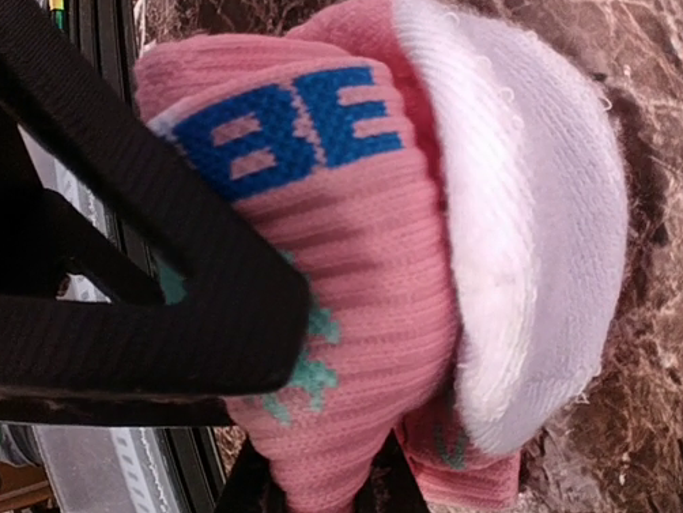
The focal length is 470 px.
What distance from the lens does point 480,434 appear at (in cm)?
6.7

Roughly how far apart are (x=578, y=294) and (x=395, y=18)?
50 millimetres

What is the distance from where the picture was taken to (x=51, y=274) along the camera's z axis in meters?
0.100

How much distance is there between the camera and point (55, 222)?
10.4 centimetres

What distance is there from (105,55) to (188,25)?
8.3 centimetres

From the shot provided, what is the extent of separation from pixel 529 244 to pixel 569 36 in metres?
0.043

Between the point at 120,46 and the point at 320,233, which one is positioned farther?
the point at 120,46

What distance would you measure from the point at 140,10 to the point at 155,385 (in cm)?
18.3

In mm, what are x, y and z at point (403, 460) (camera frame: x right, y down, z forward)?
(10, 31, 67)

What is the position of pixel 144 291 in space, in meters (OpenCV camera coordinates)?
(-0.048, 0.008, 0.106)

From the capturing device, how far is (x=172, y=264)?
51mm

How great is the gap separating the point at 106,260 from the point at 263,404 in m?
0.069

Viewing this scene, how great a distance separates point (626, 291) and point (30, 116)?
0.302 ft

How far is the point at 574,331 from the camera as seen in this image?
0.064m

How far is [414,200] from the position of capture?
6.1 cm

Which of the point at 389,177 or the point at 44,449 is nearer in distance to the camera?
the point at 389,177

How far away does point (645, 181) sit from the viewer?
0.066 meters

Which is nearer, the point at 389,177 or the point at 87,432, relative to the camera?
the point at 389,177

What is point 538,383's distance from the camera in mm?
65

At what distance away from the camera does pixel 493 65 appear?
0.194ft

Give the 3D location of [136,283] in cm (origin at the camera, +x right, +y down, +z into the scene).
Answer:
(-5.0, 0.6, 10.6)

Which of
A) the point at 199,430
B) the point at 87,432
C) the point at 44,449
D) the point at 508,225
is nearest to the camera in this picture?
the point at 508,225

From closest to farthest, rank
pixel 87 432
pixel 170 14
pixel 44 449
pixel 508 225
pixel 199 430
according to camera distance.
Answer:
pixel 508 225
pixel 170 14
pixel 199 430
pixel 87 432
pixel 44 449
